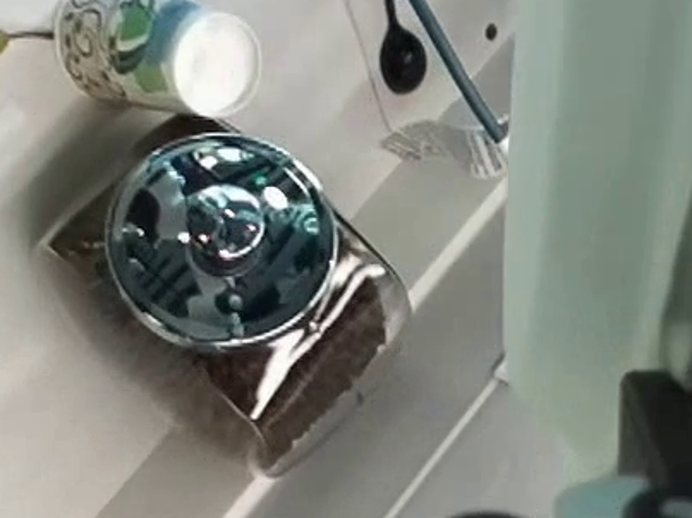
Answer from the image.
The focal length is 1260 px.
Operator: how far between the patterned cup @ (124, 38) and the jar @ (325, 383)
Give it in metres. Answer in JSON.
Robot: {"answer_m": 0.234}
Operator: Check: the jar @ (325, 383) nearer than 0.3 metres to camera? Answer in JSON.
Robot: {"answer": false}
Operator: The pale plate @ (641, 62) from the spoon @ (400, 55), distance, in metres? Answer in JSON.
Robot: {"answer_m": 0.815}
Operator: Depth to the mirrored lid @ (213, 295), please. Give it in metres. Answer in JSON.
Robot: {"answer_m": 0.707}
